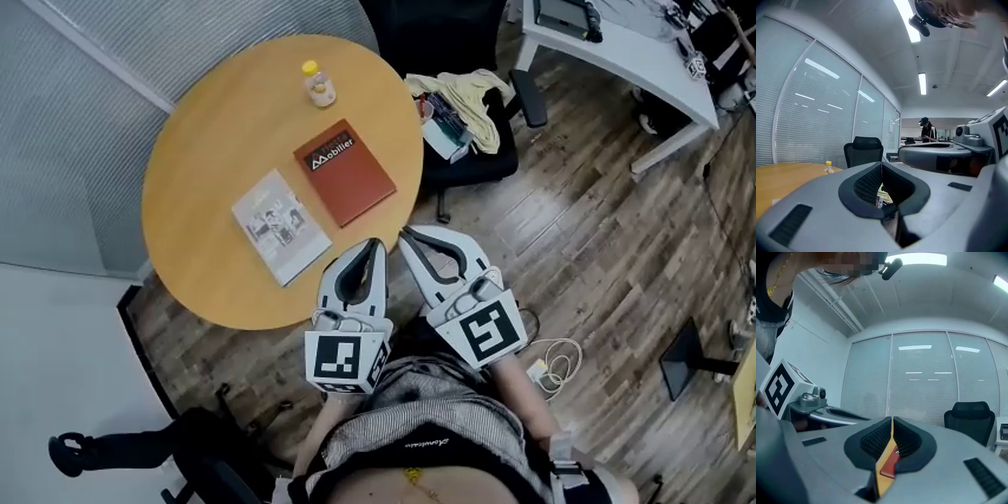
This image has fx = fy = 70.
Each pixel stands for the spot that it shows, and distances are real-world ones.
The distance from pixel x=859, y=339 to pixel x=838, y=405 is 1.63 meters.
Pixel x=857, y=352 has a depth from the camera of 1.66 meters.
Between pixel x=903, y=342 and pixel x=954, y=331, the distance is 1.04 meters.
From the lens, pixel x=894, y=346 is about 1.31 meters away.
